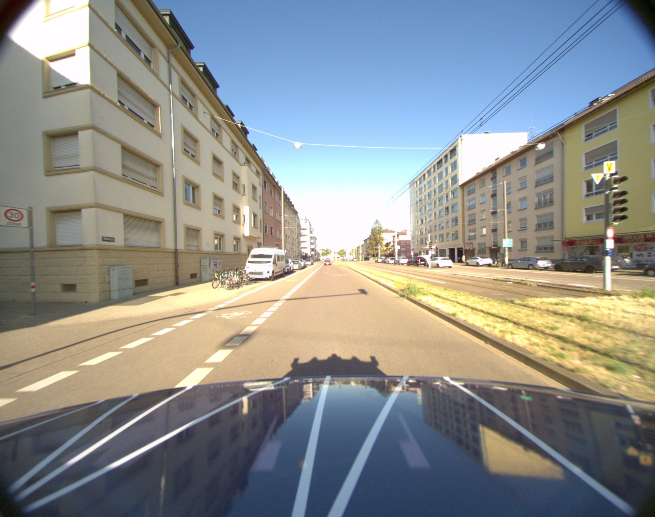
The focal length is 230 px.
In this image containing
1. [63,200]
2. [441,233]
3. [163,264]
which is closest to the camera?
[63,200]

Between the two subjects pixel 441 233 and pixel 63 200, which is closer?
pixel 63 200

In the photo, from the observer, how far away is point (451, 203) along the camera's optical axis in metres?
47.9

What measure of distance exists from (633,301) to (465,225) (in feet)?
137

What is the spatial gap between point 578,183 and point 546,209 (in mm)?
4086

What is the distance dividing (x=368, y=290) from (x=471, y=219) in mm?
40180

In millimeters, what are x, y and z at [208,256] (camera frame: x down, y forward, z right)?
(-313, 17005, -8899)

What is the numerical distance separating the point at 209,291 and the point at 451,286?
42.1 ft

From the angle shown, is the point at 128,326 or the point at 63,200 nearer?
the point at 128,326

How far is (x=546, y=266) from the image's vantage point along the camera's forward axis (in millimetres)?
23472

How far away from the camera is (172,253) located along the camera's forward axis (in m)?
13.1

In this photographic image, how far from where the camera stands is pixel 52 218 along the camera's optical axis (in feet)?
30.5

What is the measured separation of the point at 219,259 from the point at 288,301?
35.9 ft

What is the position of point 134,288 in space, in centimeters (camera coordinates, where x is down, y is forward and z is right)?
(129, 1068, -902)

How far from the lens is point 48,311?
8327 mm

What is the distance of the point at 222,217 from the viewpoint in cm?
1928

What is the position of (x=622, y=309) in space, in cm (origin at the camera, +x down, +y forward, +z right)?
(137, 656, 838)

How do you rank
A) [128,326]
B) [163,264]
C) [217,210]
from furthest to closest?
1. [217,210]
2. [163,264]
3. [128,326]

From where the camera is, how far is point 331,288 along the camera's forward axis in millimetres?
12279

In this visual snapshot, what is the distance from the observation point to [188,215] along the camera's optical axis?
1473 centimetres

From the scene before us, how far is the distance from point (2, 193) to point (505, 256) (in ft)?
155

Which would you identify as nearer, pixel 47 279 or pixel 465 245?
pixel 47 279

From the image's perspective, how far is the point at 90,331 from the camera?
6005 mm
